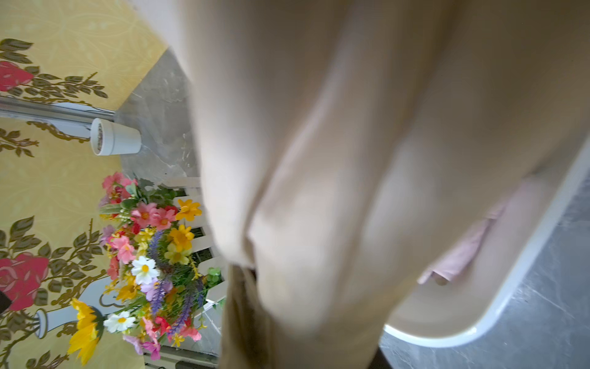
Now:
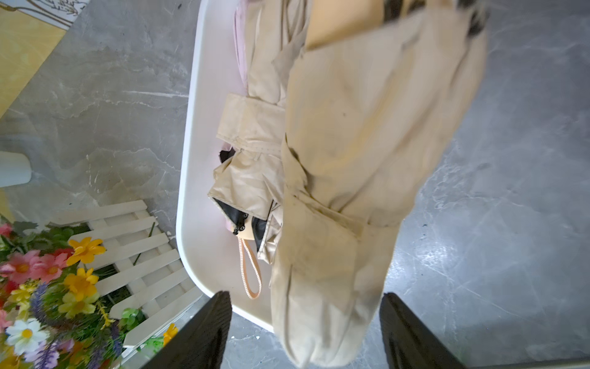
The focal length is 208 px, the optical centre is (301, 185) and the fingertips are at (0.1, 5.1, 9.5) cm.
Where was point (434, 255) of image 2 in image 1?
[547, 281]
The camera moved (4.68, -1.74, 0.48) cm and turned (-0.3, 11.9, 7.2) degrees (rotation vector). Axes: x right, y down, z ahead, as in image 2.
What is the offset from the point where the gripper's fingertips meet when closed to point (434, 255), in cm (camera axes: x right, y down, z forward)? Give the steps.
In image 1: (547, 281)
Lens distortion: small
With the camera's turn undone = (547, 281) rotated by (0.3, -11.9, -7.2) degrees = (470, 239)
Parallax in x = 470 - 434 = 36 px
Pixels from centre = 470 - 301 = 169 px
Depth = (focal length * move right - pixels from centre * move ahead) / parallax = (208 * 4.68 - 169 * 0.48) / 36 = (973.44 - 81.12) / 36 = 892.32 / 36 = 24.8 cm
Right of the camera: about 15.8 cm
Down from the camera: about 7.8 cm
Offset = (right, down, depth) - fingertips = (15.8, 7.8, 24.8) - (0.1, 5.1, 9.5) = (15.7, 2.7, 15.3) cm
Is that point where the fingertips would close? no
